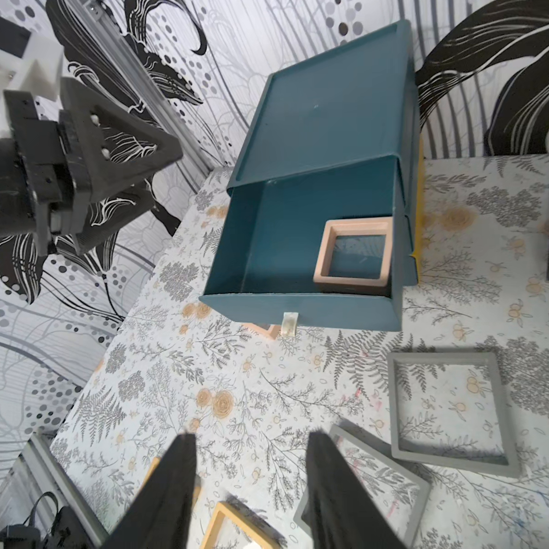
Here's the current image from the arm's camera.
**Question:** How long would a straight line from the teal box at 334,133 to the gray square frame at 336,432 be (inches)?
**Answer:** That's roughly 12.5 in.

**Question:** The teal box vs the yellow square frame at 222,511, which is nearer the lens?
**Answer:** That would be the teal box.

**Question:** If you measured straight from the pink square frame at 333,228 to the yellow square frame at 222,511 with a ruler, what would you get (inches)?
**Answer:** About 14.0 in, straight-line.

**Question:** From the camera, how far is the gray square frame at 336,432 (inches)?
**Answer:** That's 14.6 in.

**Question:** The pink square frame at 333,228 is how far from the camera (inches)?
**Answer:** 12.8 in from the camera.

